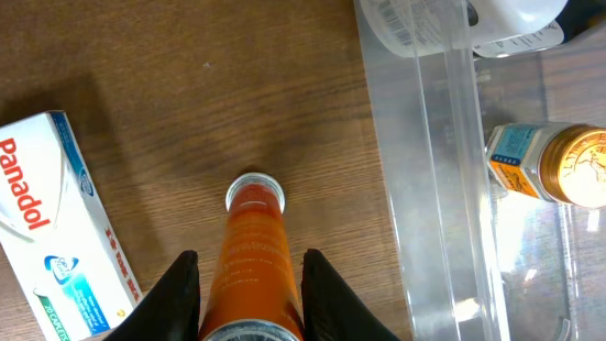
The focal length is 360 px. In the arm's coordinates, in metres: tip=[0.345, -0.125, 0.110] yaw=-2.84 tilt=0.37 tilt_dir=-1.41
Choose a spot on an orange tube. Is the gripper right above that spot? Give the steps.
Orange tube: pixel (252, 304)
Where the gripper would land: (251, 270)
Offset right in the image ≈ 0.000 m
Offset up in the image ≈ -0.001 m
Image right, in the arm's axes = (cos(yaw), sin(yaw)) = (cos(-2.84), sin(-2.84)) = (-0.955, -0.297)
Image up, in the arm's axes = (-sin(yaw), cos(yaw)) = (0.297, -0.955)
Move = offset right × image right + offset up × image up = 0.000 × (-0.955, -0.297) + (-0.001) × (0.297, -0.955) = (0.000, 0.001) m
Goal = tip + move = (0.345, -0.125) + (0.000, 0.001) = (0.345, -0.124) m
Length of the move = √(0.000² + 0.001²) = 0.001 m
Lined up (within 0.02 m)? 0.001 < 0.02, so yes
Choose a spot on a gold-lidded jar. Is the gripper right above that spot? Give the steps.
Gold-lidded jar: pixel (573, 158)
Where the gripper would land: (251, 270)
Offset right in the image ≈ 0.156 m
Offset up in the image ≈ 0.021 m
Image right, in the arm's axes = (cos(yaw), sin(yaw)) = (cos(-2.84), sin(-2.84)) = (-0.955, -0.297)
Image up, in the arm's axes = (-sin(yaw), cos(yaw)) = (0.297, -0.955)
Move = offset right × image right + offset up × image up = 0.156 × (-0.955, -0.297) + 0.021 × (0.297, -0.955) = (-0.143, -0.066) m
Goal = tip + move = (0.345, -0.125) + (-0.143, -0.066) = (0.202, -0.191) m
Length of the move = √((-0.143)² + (-0.066)²) = 0.157 m
Lined up (within 0.02 m)? 0.157 ≥ 0.02, so no
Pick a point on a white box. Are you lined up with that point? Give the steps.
White box: pixel (23, 165)
Where the gripper would land: (251, 270)
Offset right in the image ≈ -0.113 m
Offset up in the image ≈ 0.014 m
Image right, in the arm's axes = (cos(yaw), sin(yaw)) = (cos(-2.84), sin(-2.84)) = (-0.955, -0.297)
Image up, in the arm's axes = (-sin(yaw), cos(yaw)) = (0.297, -0.955)
Move = offset right × image right + offset up × image up = -0.113 × (-0.955, -0.297) + 0.014 × (0.297, -0.955) = (0.112, 0.020) m
Goal = tip + move = (0.345, -0.125) + (0.112, 0.020) = (0.457, -0.105) m
Length of the move = √(0.112² + 0.020²) = 0.114 m
Lined up (within 0.02 m)? 0.114 ≥ 0.02, so no
